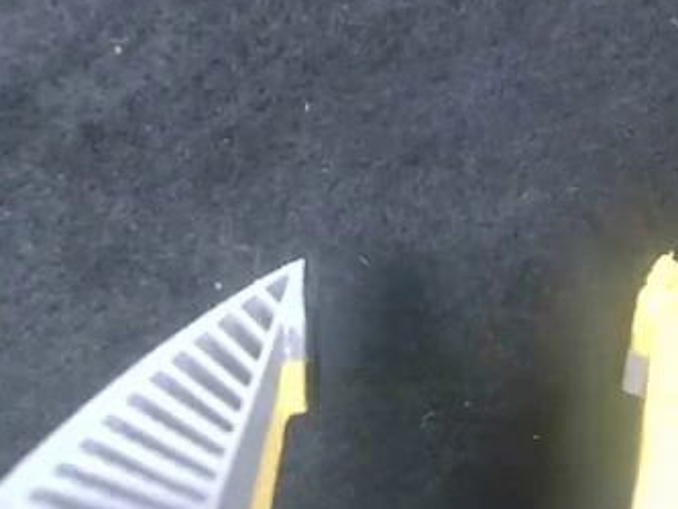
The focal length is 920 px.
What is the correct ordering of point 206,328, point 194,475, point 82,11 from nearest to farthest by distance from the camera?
point 194,475 < point 206,328 < point 82,11

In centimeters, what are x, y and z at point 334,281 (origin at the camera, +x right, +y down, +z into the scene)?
(-0.1, 0.4, 14.7)

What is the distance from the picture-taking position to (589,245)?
14.8 centimetres

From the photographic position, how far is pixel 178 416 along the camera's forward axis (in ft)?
0.33

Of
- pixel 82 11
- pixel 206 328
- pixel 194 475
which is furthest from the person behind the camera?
pixel 82 11

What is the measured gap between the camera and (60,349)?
0.481ft

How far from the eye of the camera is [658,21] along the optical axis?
143 millimetres

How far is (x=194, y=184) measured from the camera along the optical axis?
143 mm

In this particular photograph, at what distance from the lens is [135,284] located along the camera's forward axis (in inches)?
5.73

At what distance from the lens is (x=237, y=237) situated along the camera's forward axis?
145mm

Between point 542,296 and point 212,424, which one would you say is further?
point 542,296

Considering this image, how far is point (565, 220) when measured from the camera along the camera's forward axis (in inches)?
5.79

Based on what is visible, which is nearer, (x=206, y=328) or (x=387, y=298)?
(x=206, y=328)

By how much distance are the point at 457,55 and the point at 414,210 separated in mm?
25

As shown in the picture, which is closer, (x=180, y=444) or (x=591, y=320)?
(x=180, y=444)

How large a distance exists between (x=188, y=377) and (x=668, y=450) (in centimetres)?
5.1

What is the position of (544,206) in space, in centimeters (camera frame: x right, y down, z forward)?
(3.3, -0.8, 14.7)

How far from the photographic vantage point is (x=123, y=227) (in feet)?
0.47

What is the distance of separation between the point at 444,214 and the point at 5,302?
6.8 centimetres

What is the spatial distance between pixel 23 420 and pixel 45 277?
22mm

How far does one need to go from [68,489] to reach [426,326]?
0.232 feet

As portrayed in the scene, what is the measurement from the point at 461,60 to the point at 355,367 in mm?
51

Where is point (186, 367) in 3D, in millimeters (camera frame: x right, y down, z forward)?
(-17, 12, 107)
